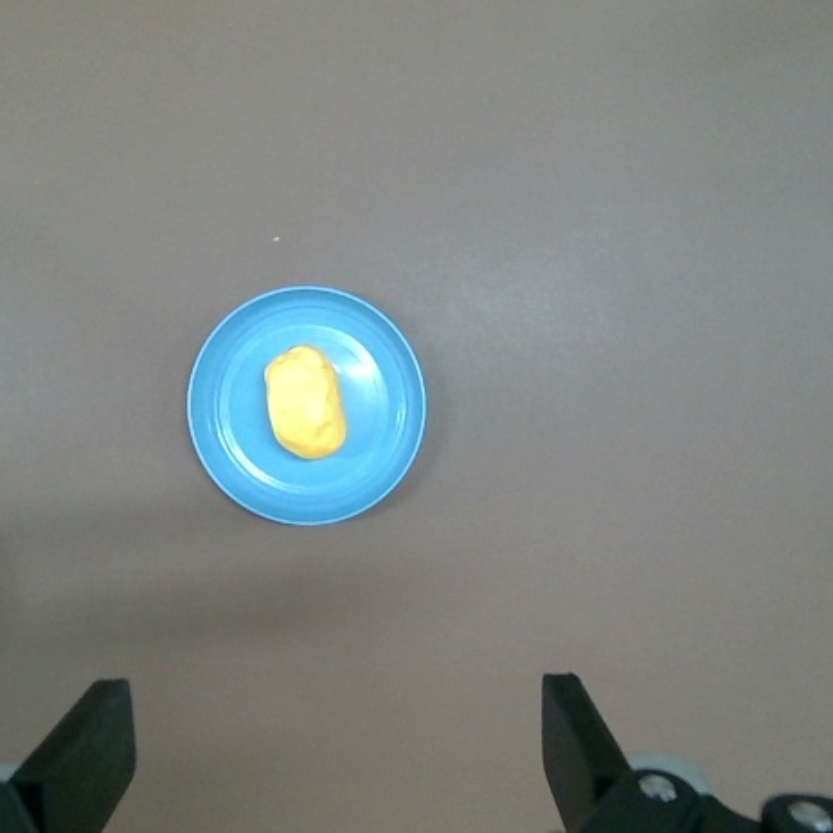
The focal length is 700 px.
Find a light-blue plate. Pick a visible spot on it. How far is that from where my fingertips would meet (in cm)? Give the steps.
Where the fingertips would meet: at (338, 688), depth ≈ 16.4 cm
Light-blue plate: at (290, 490), depth ≈ 59.4 cm
Forward = object depth − fingertip depth = 59.4 − 16.4 = 43.0 cm
Right of the fingertips ≈ -6.9 cm
Down from the fingertips ≈ -1.2 cm
Straight-line distance = √(forward² + right² + down²) = √(43.0² + (-6.9)² + (-1.2)²) = 43.6 cm
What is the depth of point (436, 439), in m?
0.60
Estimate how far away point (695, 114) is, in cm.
58.4
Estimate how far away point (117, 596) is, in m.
0.61
